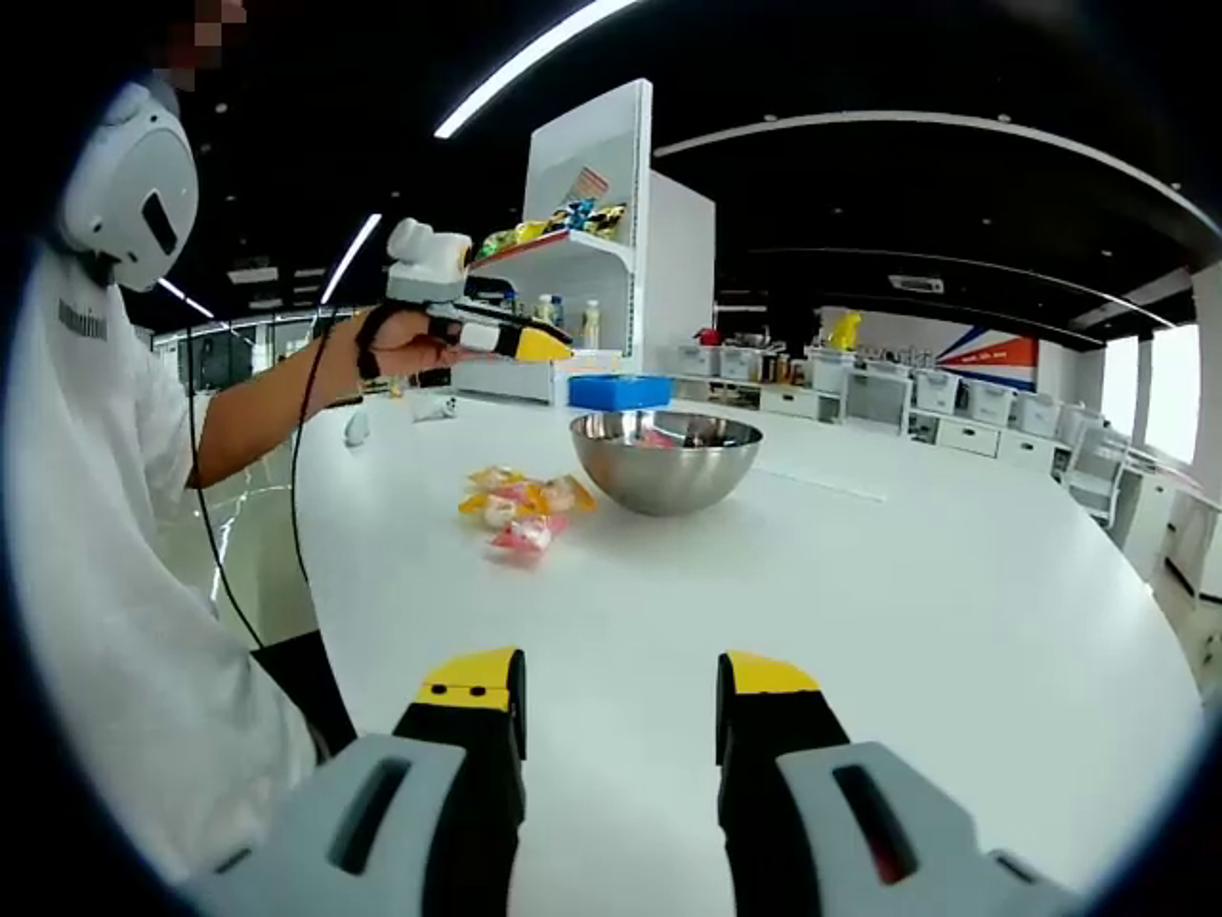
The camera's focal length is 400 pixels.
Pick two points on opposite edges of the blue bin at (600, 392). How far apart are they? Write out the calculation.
Real span ≈ 30.9 cm
Edges: (569, 392), (671, 392)
Apparent span = 671 - 569 = 102 px
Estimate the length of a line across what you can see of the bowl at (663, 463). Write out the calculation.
Real span ≈ 15.8 cm
Edges: (581, 463), (751, 463)
Apparent span = 751 - 581 = 170 px
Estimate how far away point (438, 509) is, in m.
0.41
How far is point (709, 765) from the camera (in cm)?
13.8
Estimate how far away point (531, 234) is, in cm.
127.3
